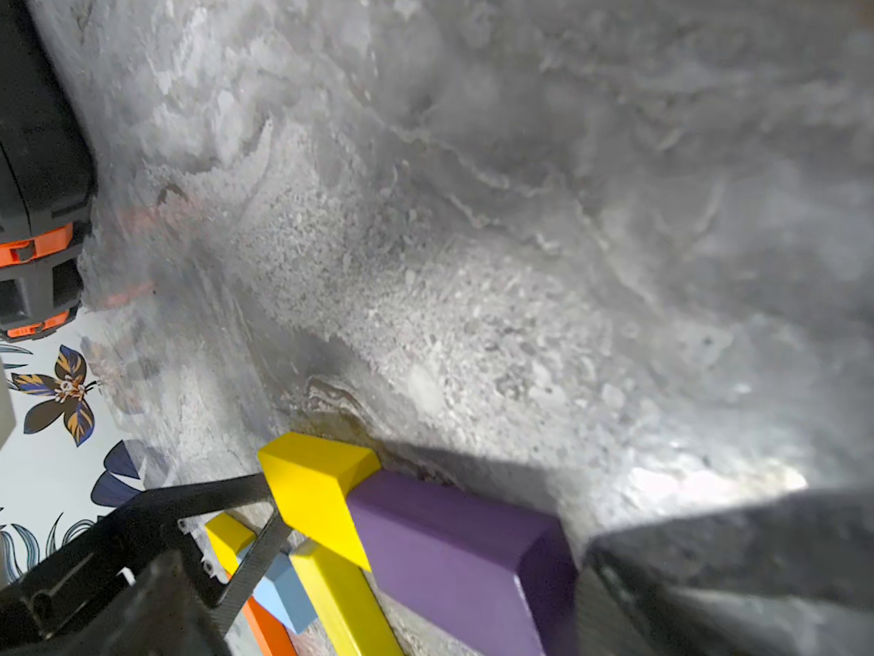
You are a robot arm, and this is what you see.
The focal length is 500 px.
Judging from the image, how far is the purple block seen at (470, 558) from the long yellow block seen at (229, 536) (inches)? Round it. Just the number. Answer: 10
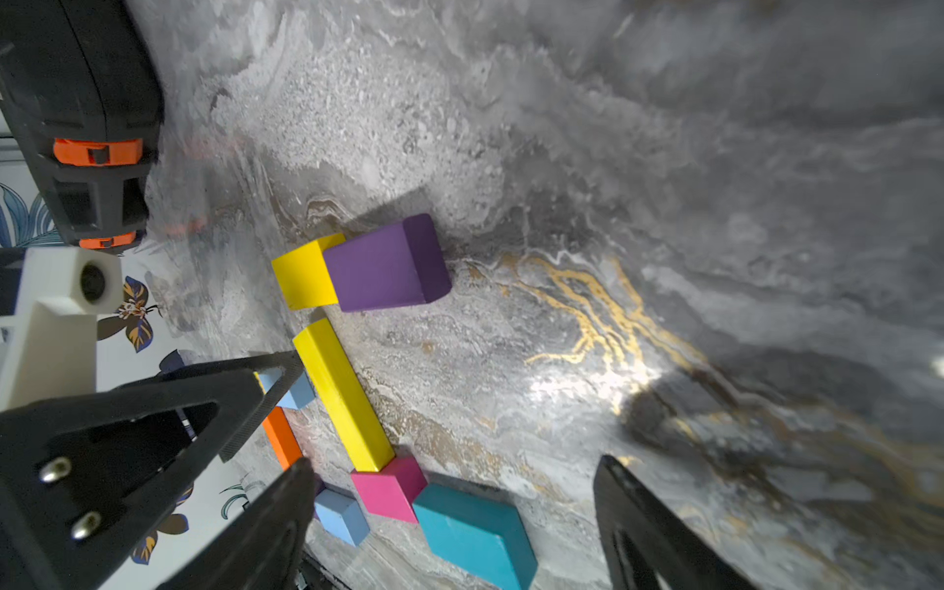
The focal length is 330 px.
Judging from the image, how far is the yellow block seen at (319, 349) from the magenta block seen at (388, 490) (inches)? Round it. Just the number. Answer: 3
